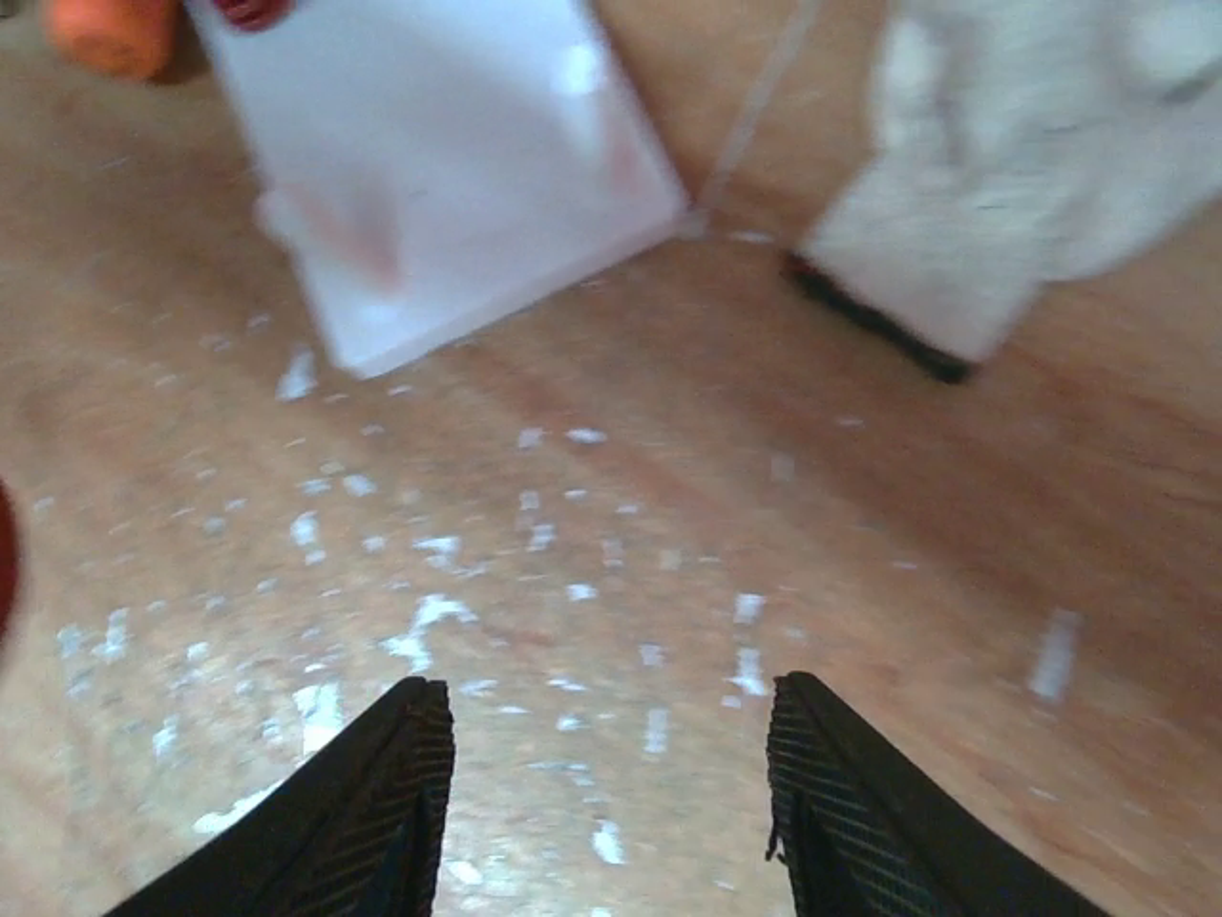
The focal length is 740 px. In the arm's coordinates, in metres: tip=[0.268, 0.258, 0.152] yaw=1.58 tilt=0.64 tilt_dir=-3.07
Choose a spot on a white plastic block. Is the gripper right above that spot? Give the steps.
White plastic block: at (447, 172)
Where the gripper would land: (642, 638)
Error right in the picture ≈ -0.060 m
Error up in the picture ≈ 0.149 m
Picture right, in the arm's axes = (cos(yaw), sin(yaw)) = (cos(1.58), sin(1.58)) = (-0.009, 1.000)
Picture up, in the arm's axes = (-sin(yaw), cos(yaw)) = (-1.000, -0.009)
Move = error right × picture right + error up × picture up = -0.060 × (-0.009, 1.000) + 0.149 × (-1.000, -0.009) = (-0.148, -0.061) m
Goal = tip + move = (0.268, 0.258) + (-0.148, -0.061) = (0.120, 0.197) m
Length of the move = √((-0.148)² + (-0.061)²) = 0.160 m
Lined up (within 0.02 m)? 0.160 ≥ 0.02, so no
